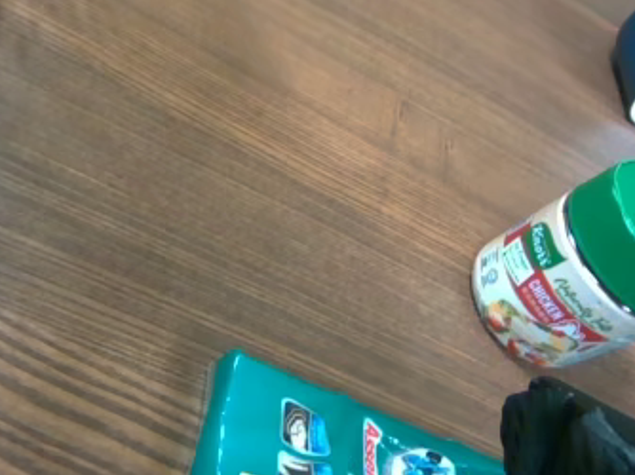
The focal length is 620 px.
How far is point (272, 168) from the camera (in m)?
0.286
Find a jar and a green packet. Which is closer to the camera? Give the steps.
Jar: pixel (613, 266), depth ≈ 23.4 cm
Green packet: pixel (312, 464), depth ≈ 19.5 cm
Depths: 19.5 < 23.4
Closer: green packet
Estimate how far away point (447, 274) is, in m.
0.297
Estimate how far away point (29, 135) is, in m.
0.241
